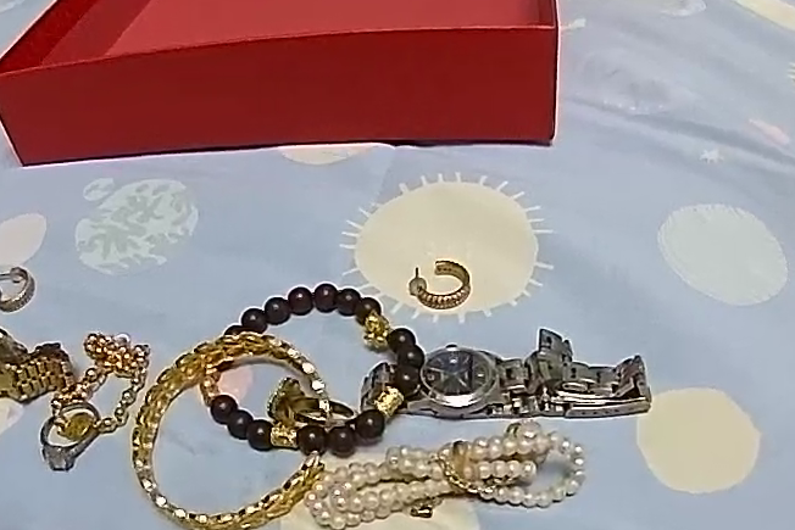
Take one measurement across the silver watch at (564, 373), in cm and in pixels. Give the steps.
Physical size ≈ 6.3 cm
Endpoints: (423, 376), (646, 372)
Size in pixels = √((646 − 423)² + (376 − 372)²) = 223 px
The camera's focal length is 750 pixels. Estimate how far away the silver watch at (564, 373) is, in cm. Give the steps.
Depth = focal length × physical size ÷ size in pixels = 750 × 6.3 ÷ 223 = 21.2 cm
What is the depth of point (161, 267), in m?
0.253
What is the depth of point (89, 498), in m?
0.195
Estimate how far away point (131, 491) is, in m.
0.196
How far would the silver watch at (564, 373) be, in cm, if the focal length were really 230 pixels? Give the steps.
Depth = focal length × physical size ÷ size in pixels = 230 × 6.3 ÷ 223 = 6.5 cm
